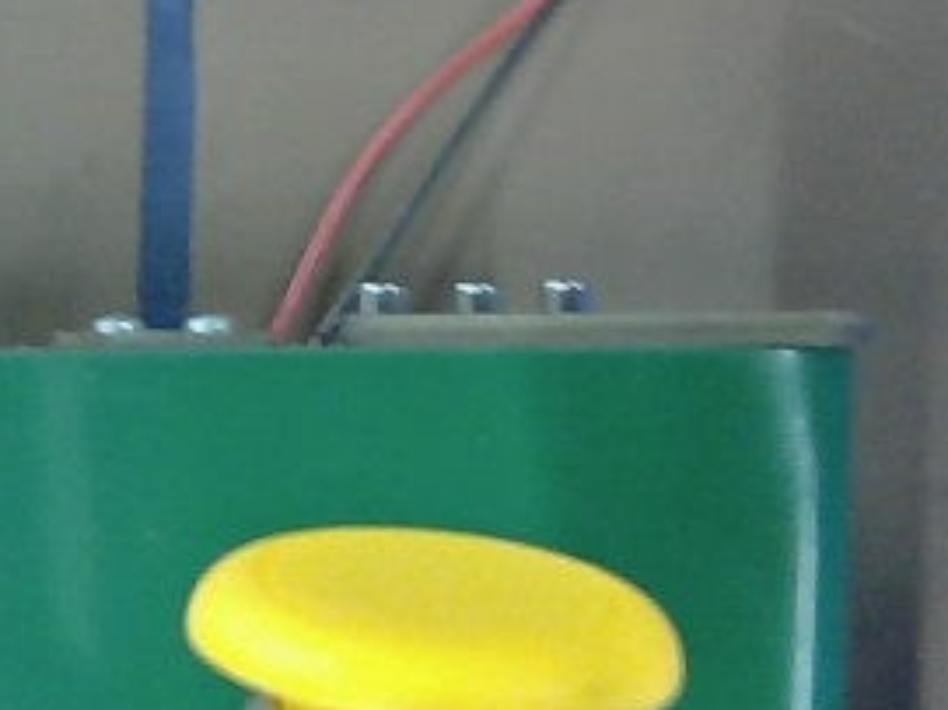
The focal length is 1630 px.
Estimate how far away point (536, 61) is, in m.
0.314
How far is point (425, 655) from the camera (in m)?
0.138
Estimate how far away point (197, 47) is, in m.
0.314
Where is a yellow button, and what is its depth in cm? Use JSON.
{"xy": [442, 659], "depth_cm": 13.8}
